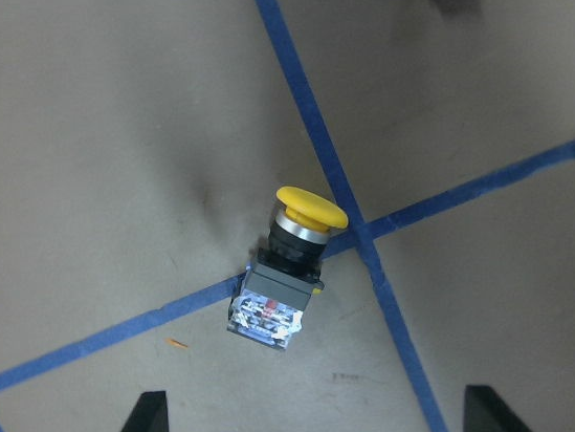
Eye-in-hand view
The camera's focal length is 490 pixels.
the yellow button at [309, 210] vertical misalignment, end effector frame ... Up 6 cm.
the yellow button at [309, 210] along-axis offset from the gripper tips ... 8 cm.
